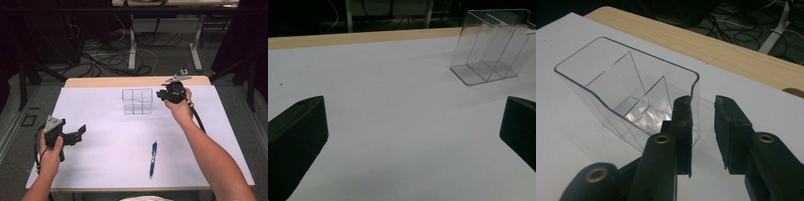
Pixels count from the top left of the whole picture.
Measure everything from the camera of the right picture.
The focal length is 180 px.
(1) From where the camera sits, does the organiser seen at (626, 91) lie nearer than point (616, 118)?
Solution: no
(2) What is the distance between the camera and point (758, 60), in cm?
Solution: 32.3 cm
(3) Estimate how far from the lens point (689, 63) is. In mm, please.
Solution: 309 mm
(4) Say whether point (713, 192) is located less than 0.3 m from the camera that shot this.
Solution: yes
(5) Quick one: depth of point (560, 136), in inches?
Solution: 9.9 in
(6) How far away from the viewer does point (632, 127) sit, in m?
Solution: 0.153 m
